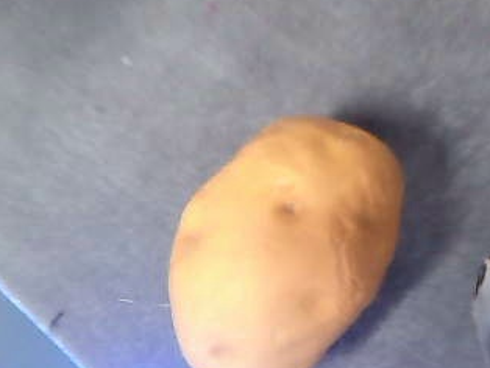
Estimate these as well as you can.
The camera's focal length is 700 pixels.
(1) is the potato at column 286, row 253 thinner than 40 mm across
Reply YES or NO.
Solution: NO.
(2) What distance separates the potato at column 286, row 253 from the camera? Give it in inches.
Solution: 7.7 in.
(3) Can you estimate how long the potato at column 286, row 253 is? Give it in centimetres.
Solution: 8.9 cm.
